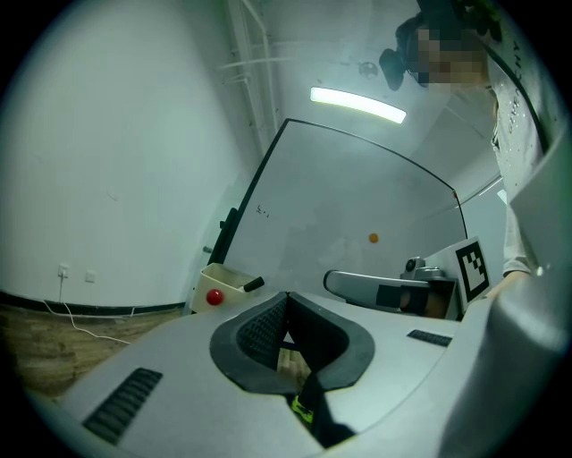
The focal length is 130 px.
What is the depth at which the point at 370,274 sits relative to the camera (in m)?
0.370

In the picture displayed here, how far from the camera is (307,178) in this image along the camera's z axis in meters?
0.473

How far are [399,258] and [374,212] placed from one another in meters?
0.190

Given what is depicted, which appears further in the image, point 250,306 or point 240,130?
point 240,130

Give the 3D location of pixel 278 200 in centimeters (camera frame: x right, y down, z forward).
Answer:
(-2.7, -8.9, 43.4)

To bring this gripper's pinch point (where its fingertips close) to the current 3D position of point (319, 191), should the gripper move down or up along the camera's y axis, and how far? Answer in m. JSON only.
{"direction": "up", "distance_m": 0.181}

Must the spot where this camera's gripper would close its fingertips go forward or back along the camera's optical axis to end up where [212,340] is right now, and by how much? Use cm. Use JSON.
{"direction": "back", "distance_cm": 6.4}

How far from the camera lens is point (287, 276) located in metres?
0.359

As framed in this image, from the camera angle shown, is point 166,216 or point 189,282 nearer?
point 166,216

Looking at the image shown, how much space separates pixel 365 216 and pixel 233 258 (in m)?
0.455

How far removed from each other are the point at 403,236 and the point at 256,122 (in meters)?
2.770

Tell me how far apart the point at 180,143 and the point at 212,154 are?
57.3 centimetres

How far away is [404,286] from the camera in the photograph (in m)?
0.092

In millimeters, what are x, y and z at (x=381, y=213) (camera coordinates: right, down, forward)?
(356, -56, 446)

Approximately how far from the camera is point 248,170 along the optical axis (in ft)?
9.317

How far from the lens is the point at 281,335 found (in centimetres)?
9.2

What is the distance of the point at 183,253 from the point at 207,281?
6.435ft

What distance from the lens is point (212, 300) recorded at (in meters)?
0.220

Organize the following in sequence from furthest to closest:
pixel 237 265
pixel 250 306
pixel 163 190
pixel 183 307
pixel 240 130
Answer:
pixel 240 130 > pixel 183 307 > pixel 163 190 > pixel 237 265 > pixel 250 306

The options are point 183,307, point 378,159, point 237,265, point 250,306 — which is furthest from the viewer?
point 183,307

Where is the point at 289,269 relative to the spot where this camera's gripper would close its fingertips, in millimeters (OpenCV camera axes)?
(-1, 63, 256)

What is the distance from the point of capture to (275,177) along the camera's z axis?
18.31 inches

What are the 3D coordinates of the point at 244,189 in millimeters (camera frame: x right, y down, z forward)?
(-941, -872, 2881)

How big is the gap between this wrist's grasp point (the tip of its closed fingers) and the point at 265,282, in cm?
26.6

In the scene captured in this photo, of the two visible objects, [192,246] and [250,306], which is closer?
[250,306]

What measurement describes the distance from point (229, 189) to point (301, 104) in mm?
2045

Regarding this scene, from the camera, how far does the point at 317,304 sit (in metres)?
0.084
